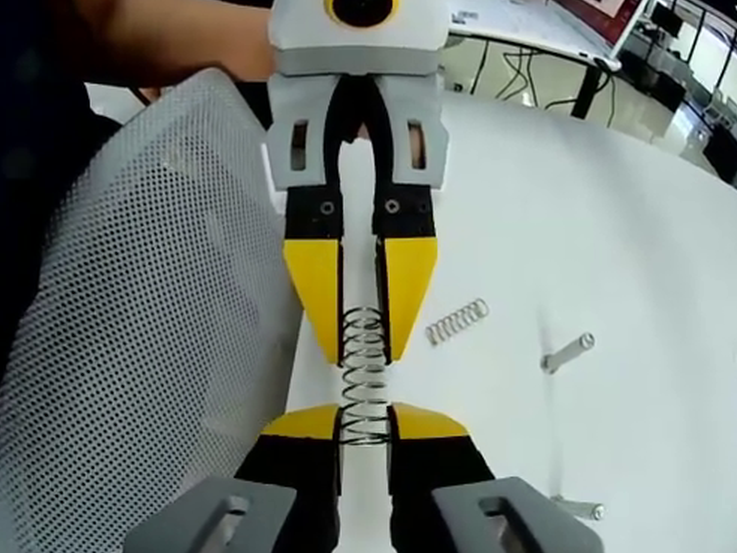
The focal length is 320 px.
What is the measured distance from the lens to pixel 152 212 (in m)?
0.158

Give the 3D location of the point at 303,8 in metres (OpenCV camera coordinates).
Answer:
(-0.024, -0.103, 0.088)

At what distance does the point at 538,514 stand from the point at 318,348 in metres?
0.202

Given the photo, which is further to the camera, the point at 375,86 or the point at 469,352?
the point at 469,352

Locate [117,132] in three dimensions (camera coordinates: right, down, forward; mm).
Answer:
(-144, -83, 127)

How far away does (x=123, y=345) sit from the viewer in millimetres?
142

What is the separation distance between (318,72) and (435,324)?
0.191 m

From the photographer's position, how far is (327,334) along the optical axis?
11.9 centimetres

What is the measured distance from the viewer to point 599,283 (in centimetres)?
26.0

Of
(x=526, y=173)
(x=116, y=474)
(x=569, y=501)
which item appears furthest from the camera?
(x=526, y=173)

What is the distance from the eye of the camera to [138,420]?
0.458 ft

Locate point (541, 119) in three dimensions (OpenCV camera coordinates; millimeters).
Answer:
(288, -256, 422)

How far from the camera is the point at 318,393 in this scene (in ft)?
0.708

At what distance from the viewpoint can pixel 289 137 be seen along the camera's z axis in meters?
0.120

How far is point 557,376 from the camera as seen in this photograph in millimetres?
215

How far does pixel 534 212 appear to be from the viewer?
30.8 cm

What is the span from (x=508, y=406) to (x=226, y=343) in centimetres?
21.5

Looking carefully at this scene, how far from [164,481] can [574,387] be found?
308 mm

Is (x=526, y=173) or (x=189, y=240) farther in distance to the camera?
(x=526, y=173)

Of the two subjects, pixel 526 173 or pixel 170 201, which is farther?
pixel 526 173

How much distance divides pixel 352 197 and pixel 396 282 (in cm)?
21.6

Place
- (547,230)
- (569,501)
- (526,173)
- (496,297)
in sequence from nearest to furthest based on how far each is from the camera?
1. (569,501)
2. (496,297)
3. (547,230)
4. (526,173)

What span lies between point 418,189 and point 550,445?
21.1 cm
